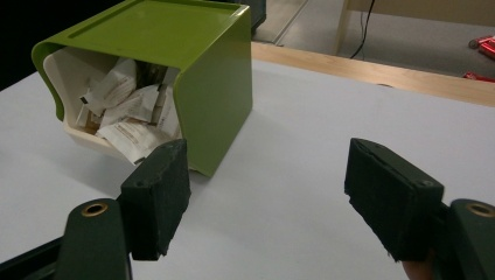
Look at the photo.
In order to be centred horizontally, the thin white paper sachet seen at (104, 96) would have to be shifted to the right.
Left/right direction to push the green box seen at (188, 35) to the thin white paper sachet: left.
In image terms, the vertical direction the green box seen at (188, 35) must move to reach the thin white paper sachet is down.
